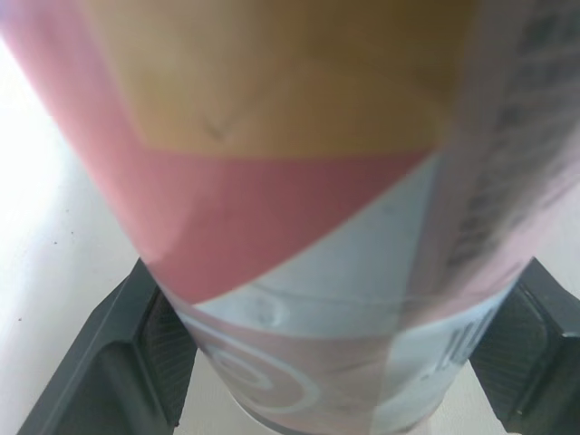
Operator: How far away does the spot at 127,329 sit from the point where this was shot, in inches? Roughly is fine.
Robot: I'd say 2 in.
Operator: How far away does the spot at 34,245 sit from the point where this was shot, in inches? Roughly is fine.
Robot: I'd say 4 in.
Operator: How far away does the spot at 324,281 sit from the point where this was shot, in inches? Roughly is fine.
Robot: I'd say 2 in.
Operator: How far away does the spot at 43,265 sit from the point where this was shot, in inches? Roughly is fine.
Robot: I'd say 4 in.
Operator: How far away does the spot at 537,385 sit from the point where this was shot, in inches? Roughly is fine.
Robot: I'd say 2 in.
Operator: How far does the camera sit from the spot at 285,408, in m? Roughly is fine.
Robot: It's 0.06 m away.
